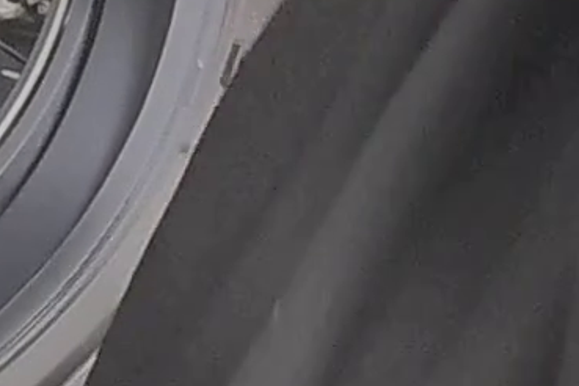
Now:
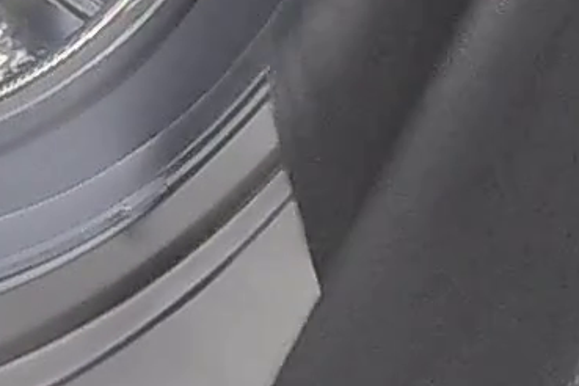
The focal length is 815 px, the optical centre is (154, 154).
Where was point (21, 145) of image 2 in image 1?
out of view
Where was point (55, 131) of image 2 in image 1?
out of view
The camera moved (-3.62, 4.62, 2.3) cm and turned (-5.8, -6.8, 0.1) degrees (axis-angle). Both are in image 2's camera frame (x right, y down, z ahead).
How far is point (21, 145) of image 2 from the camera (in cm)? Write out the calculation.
In image 1: out of view, so can't triangulate
Depth ≈ 32.9 cm
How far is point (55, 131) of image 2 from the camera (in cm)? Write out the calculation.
In image 1: out of view, so can't triangulate
Depth ≈ 33.1 cm
